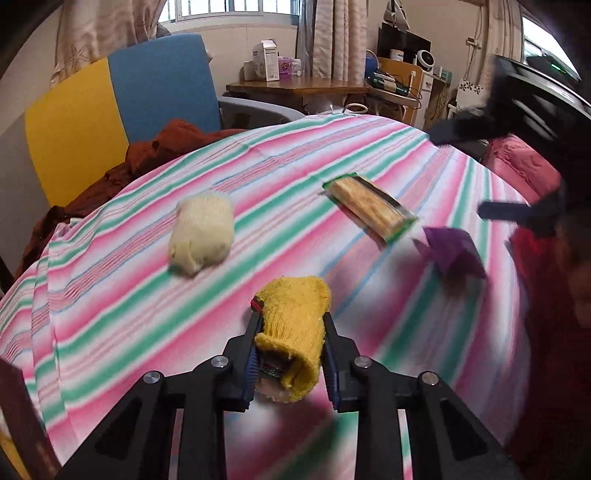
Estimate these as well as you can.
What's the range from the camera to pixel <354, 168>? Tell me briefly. Looks like 0.295 m.
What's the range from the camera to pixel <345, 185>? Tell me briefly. Looks like 0.235 m.
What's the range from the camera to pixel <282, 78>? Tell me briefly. Looks like 0.888 m.
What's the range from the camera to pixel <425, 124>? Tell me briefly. Looks like 1.748 m.
